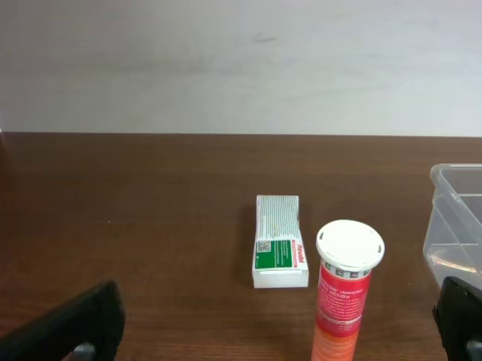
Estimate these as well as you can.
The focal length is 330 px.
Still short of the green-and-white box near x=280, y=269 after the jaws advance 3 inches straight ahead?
Yes
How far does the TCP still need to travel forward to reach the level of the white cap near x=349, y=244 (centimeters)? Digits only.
6.1
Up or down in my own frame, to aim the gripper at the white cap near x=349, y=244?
down
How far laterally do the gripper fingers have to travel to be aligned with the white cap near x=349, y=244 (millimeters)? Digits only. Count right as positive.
+34
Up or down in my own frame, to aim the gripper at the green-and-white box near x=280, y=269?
down
